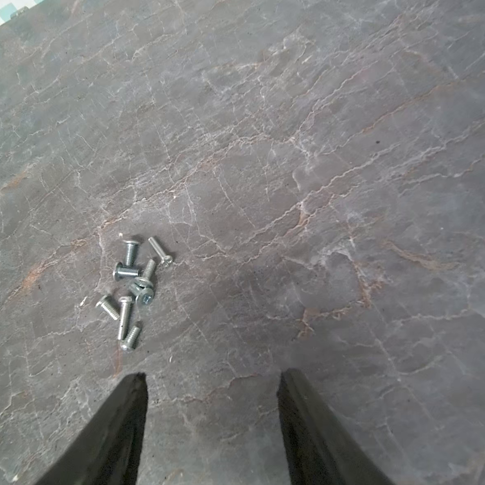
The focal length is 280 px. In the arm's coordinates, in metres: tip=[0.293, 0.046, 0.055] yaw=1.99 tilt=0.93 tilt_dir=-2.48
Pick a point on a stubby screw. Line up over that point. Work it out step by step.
Stubby screw: at (126, 301)
Going straight down, the gripper lands at: (242, 388)
Gap right in the picture: about -0.070 m
Gap up in the picture: about 0.044 m
Picture right, in the arm's axes = (cos(yaw), sin(yaw)) = (cos(1.99), sin(1.99)) = (-0.407, 0.913)
Picture up, in the arm's axes = (-sin(yaw), cos(yaw)) = (-0.913, -0.407)
Move = gap right * picture right + gap up * picture up = -0.070 * (-0.407, 0.913) + 0.044 * (-0.913, -0.407) = (-0.012, -0.082) m
Goal = tip + move = (0.293, 0.046) + (-0.012, -0.082) = (0.281, -0.036) m
Length of the move = sqrt((-0.012)^2 + (-0.082)^2) = 0.083 m
Lined up to begin with (within 0.02 m)? 0.083 >= 0.02, so no
